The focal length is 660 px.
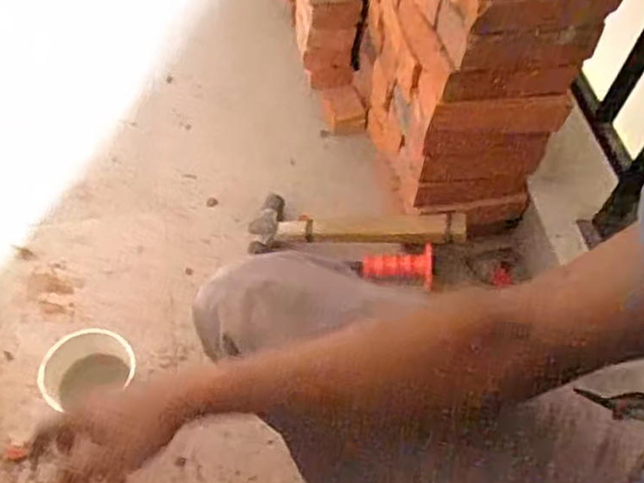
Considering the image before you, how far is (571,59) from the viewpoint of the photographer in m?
0.767

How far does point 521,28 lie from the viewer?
0.706 metres

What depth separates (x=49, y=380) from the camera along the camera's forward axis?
28.51 inches

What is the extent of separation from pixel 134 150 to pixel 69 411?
0.455 metres

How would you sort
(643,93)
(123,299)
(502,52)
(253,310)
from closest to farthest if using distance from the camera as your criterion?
(253,310), (502,52), (643,93), (123,299)

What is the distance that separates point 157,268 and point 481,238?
0.466 meters

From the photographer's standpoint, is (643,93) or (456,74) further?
(643,93)

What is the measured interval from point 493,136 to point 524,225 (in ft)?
0.594

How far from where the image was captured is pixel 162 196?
3.270 ft

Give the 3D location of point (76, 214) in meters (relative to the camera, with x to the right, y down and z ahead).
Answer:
(-0.366, -0.039, 0.961)

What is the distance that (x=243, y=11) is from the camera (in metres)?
1.340

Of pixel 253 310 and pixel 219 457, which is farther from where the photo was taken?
pixel 219 457

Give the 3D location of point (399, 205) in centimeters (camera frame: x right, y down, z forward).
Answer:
(10.7, -4.9, 94.3)

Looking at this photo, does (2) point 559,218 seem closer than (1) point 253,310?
No

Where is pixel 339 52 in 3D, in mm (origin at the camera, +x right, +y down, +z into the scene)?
(25, -301, 1088)

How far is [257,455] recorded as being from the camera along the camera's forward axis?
0.792 metres

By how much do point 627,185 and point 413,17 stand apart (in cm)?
31.2

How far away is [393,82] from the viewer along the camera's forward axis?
0.928m

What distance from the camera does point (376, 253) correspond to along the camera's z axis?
911 millimetres

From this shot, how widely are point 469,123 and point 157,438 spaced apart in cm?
51.5

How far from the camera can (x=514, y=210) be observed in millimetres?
922

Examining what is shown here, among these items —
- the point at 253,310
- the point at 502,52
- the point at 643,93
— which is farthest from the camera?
the point at 643,93

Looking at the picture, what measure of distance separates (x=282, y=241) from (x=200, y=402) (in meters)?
0.452
